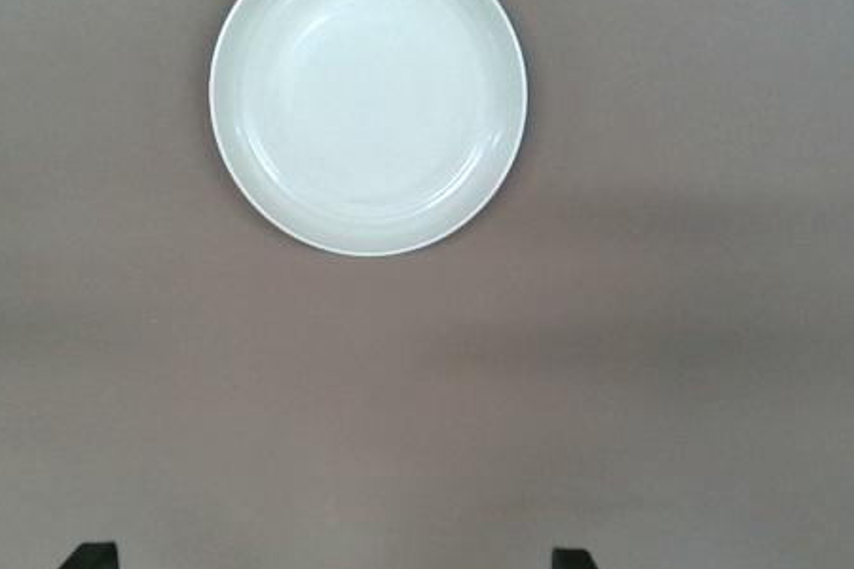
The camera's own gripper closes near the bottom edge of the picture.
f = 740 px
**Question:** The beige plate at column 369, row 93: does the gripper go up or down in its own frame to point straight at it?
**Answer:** Up

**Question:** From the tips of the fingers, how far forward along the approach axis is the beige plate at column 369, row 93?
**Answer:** About 0.329 metres

